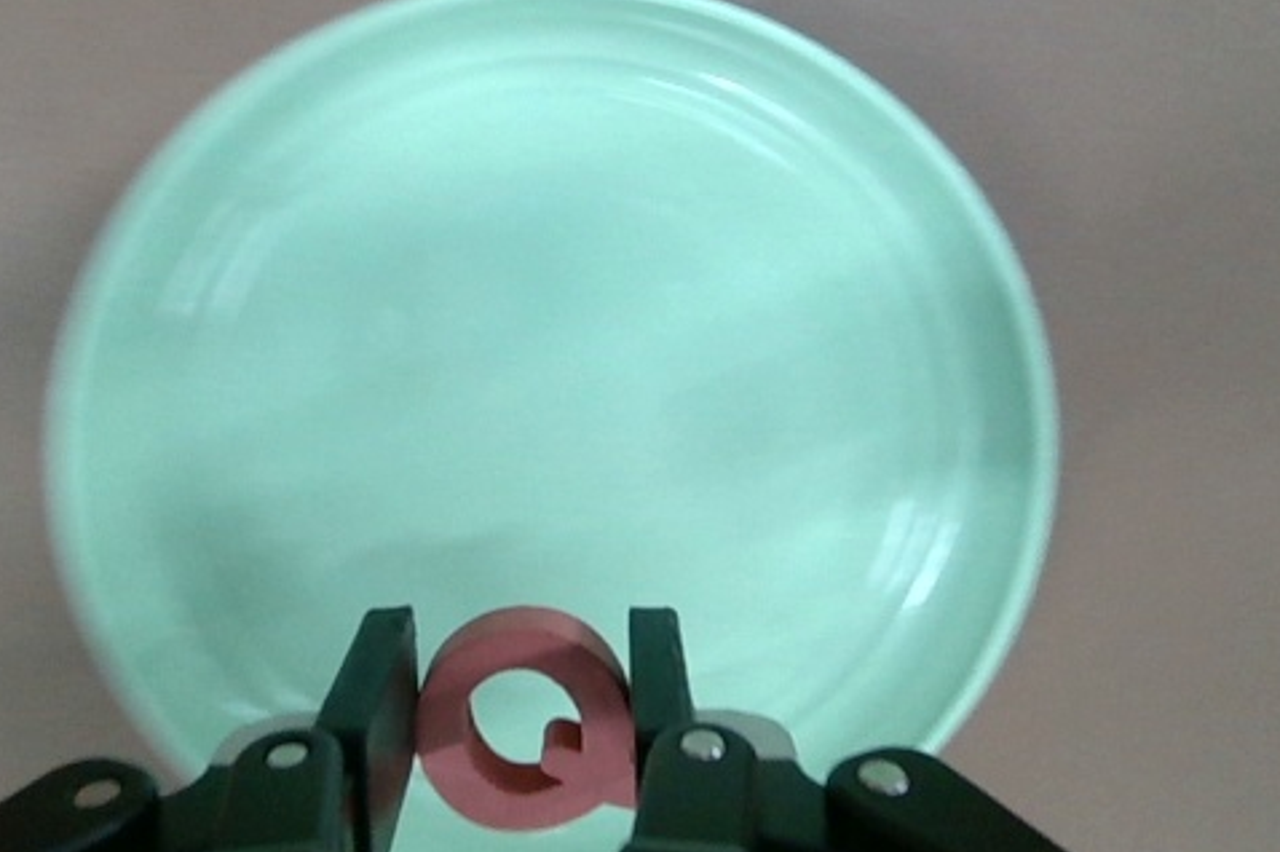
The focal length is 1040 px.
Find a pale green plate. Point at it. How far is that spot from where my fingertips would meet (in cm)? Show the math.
Where the fingertips would meet: at (519, 663), depth ≈ 16.4 cm
Pale green plate: at (561, 293), depth ≈ 22.0 cm
Forward = object depth - fingertip depth = 22.0 - 16.4 = 5.6 cm
Right of the fingertips ≈ 0.5 cm
Down from the fingertips ≈ -5.8 cm
Total distance = sqrt(forward^2 + right^2 + down^2) = sqrt(5.6^2 + 0.5^2 + (-5.8)^2) = 8.1 cm
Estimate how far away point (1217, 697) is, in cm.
24.6
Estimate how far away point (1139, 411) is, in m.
0.232
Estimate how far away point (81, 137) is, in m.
0.214
